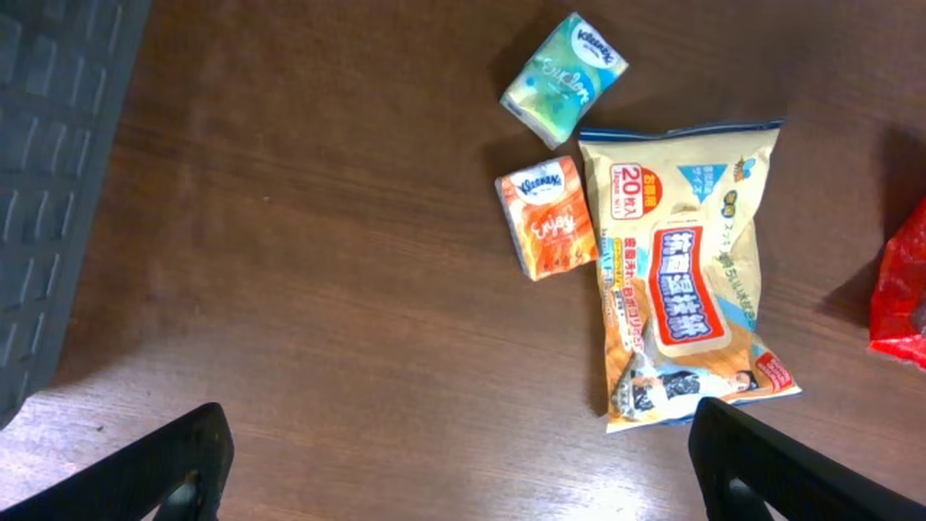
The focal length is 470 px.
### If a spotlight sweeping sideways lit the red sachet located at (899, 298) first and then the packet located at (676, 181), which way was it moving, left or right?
left

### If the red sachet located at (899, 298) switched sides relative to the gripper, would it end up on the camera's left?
yes

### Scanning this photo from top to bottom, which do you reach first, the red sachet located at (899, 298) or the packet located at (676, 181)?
the packet

